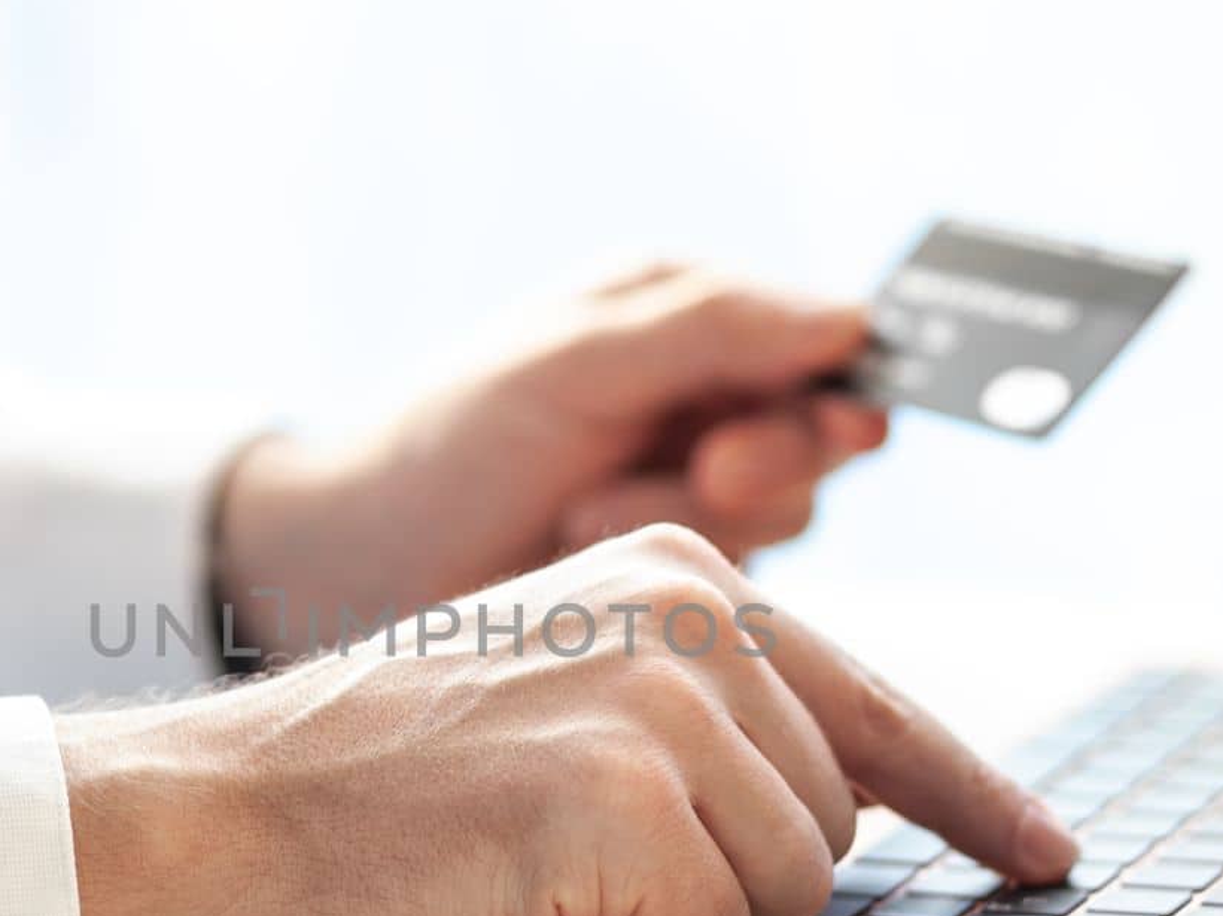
As far as I can tell, the laptop keyboard at (1119,909) is 23 in from the camera.
The camera is separated from the credit card at (1003,325) by 29 in.
The spot at (45,906) has a depth from the camera of 22 in.
Taking depth into account, the credit card at (1003,325) and the laptop keyboard at (1119,909) are 8 in apart.
When the spot at (458,743) and the spot at (215,548) are compared by camera distance, the farther is the spot at (215,548).
The spot at (976,274) appears at a camera distance of 30 in.
As the crow flies, the spot at (976,274) to the spot at (45,906) is 12 in.
